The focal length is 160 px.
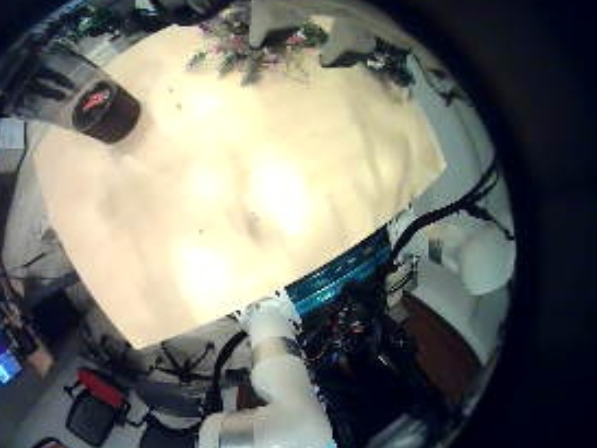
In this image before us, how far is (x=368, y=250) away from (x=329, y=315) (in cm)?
22.1

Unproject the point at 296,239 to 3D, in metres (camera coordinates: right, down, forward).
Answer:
(-0.004, 0.029, 0.330)

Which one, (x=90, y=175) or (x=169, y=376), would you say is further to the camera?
(x=169, y=376)

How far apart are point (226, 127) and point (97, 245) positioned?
385 mm

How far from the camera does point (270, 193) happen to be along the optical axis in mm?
306

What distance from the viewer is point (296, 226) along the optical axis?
0.328 m

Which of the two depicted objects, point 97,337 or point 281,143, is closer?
point 281,143

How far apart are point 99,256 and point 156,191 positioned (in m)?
0.222

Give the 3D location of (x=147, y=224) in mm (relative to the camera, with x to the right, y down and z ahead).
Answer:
(-277, -14, 222)

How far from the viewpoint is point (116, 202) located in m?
0.192

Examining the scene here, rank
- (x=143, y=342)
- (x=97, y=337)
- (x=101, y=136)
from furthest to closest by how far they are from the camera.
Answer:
1. (x=97, y=337)
2. (x=143, y=342)
3. (x=101, y=136)

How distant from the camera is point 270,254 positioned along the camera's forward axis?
31.4 cm

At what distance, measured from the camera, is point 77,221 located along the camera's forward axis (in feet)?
0.466

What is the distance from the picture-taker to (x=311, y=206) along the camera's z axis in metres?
0.336

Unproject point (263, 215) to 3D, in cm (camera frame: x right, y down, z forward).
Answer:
(-6.2, -1.7, 30.4)

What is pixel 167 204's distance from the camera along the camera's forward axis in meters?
0.237

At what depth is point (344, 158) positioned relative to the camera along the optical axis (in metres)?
0.357

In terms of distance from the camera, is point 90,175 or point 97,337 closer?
point 90,175

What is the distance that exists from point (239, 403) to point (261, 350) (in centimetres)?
145.1

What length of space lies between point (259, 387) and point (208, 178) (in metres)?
0.362

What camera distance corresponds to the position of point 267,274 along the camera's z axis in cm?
31.6

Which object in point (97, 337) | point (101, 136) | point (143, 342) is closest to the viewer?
point (101, 136)

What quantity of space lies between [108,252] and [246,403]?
1651 millimetres
